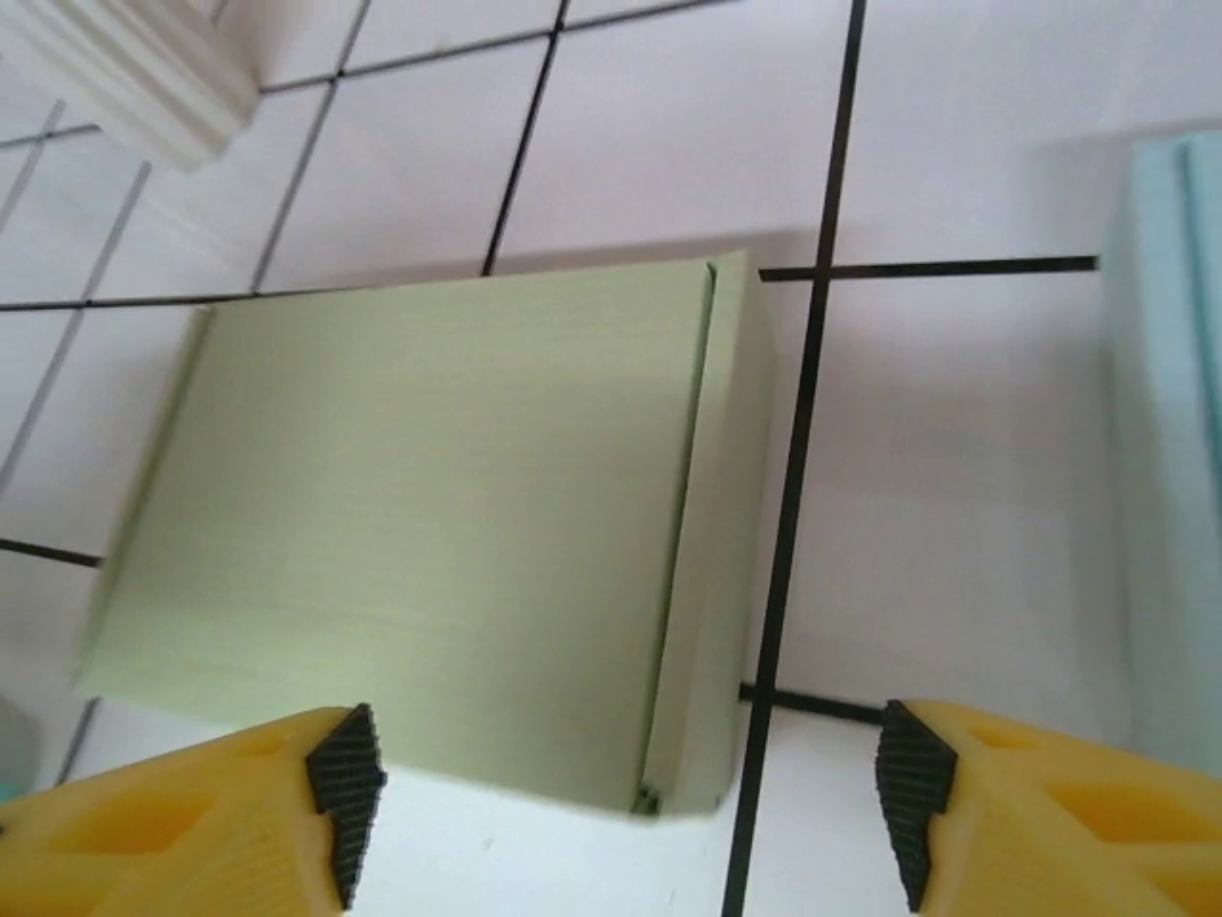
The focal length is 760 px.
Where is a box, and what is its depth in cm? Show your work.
Location: (438, 554)
Edges: (401, 765), (451, 283)
Apparent size = sqrt((451 - 401)**2 + (765 - 283)**2) = 485 px
True size ~ 10.4 cm
Distance = focal length * true size / apparent size = 760 * 10.4 / 485 = 16.3 cm
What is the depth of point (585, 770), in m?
0.124
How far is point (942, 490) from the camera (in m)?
0.154
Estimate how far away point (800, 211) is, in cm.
19.1
